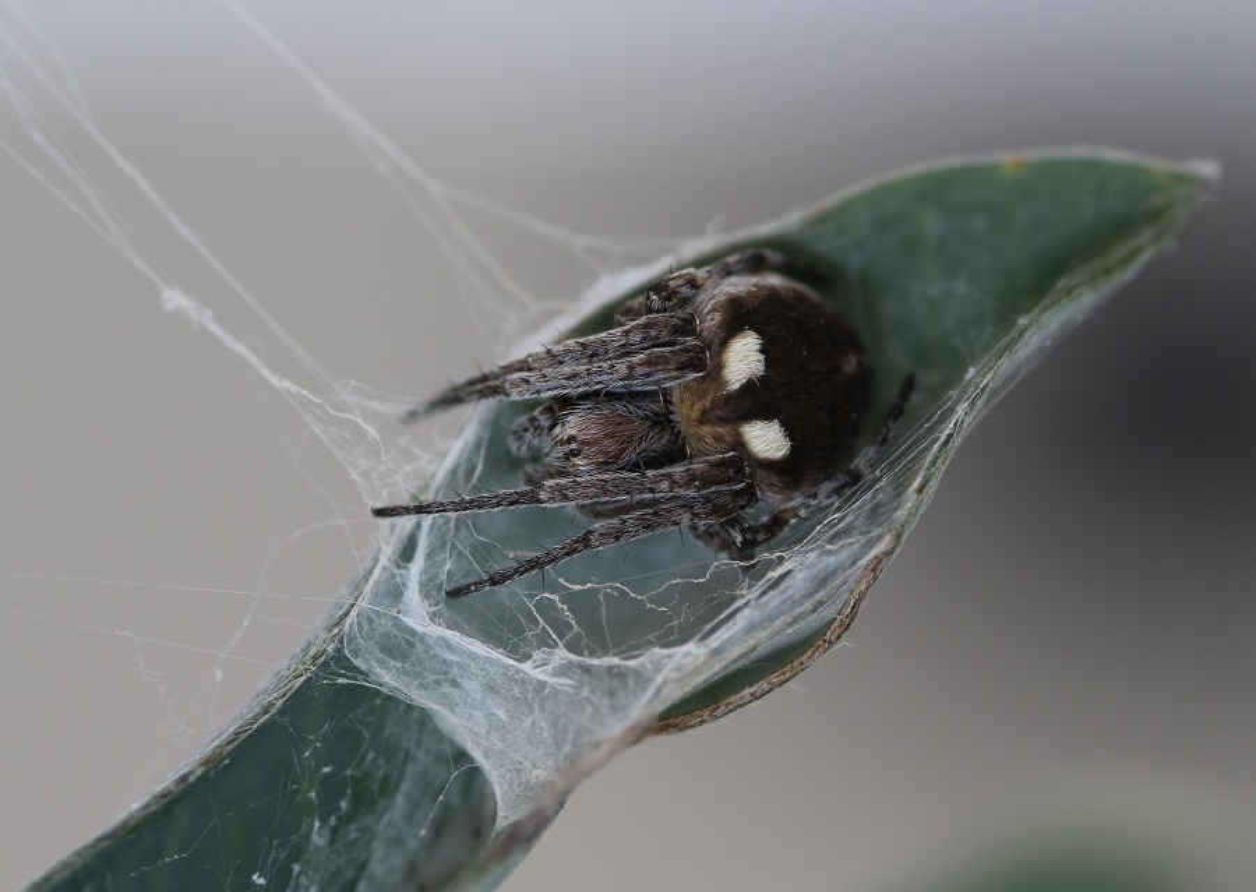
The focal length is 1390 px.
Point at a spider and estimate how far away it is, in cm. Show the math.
Position in the image: (685, 416)
Edges: (376, 513), (911, 374)
Size in the image = √((911 − 376)² + (513 − 374)²) = 553 px
Physical size ≈ 1.3 cm
Distance = focal length × physical size ÷ size in the image = 1390 × 1.3 ÷ 553 = 3.3 cm
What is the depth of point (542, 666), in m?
0.03
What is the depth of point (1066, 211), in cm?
2.9
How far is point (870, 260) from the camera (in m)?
0.03
